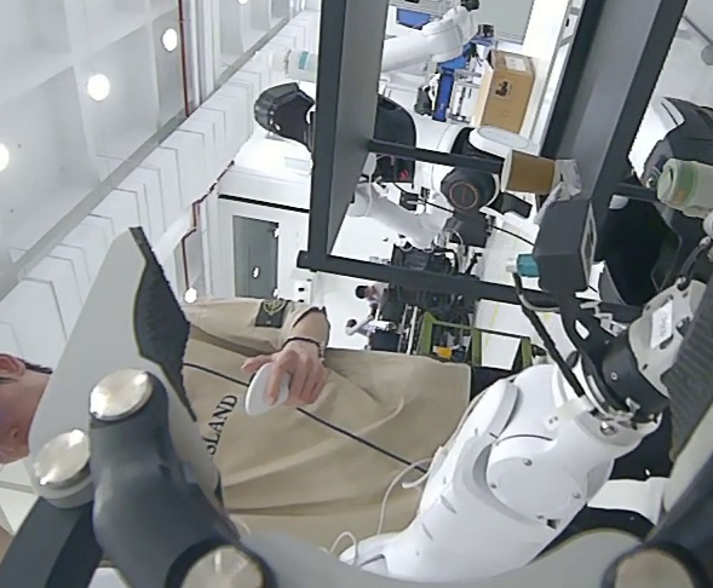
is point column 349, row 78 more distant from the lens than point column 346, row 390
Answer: no
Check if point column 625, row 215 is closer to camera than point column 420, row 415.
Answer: no
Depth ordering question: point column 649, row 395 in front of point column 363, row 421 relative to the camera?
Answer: yes
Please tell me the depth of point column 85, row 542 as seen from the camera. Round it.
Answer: About 9 cm from the camera.
